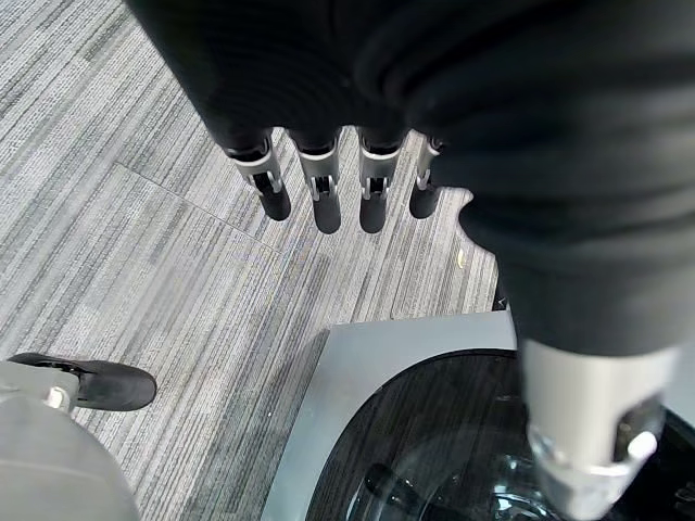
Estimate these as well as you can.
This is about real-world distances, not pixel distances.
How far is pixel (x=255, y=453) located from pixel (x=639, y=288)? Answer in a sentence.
My estimate is 63 cm.
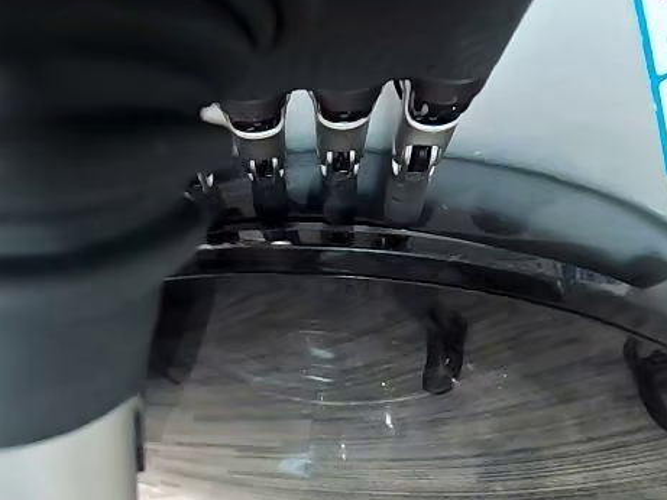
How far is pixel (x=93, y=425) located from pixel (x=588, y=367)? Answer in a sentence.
My estimate is 21 cm.
